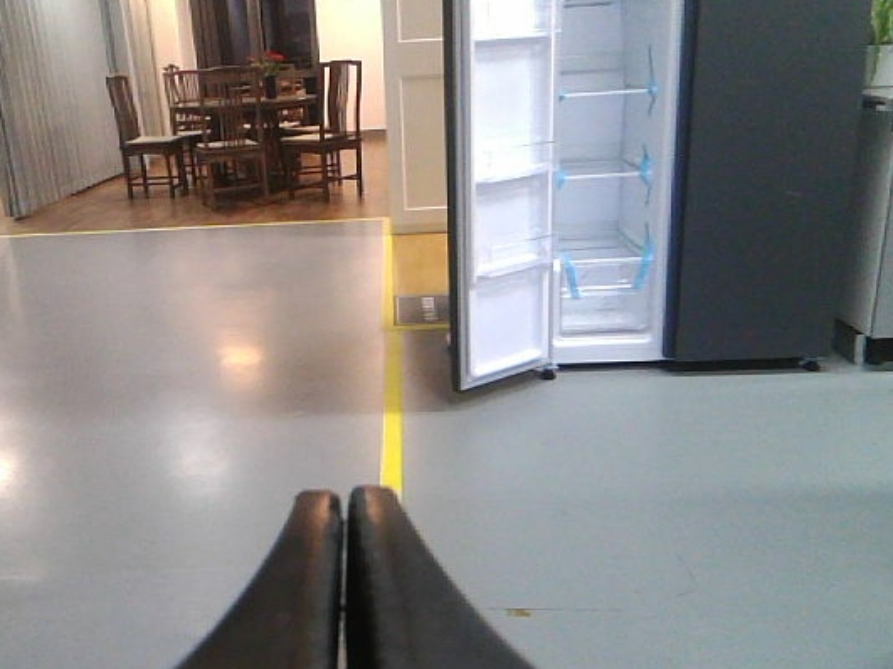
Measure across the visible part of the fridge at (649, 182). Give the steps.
True span ≈ 117.6 cm
Endpoints: (449, 182), (848, 182)
Apparent span = 848 − 449 = 399 px
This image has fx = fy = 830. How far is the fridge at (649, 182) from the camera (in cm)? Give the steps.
Distance = focal length × true span / apparent span = 830 × 117.6 / 399 = 244.6 cm
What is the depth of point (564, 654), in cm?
145.1
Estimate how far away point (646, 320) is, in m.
2.717
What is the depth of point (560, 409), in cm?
242.2
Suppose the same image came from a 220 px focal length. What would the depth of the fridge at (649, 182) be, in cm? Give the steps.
Distance = focal length × true span / apparent span = 220 × 117.6 / 399 = 64.8 cm
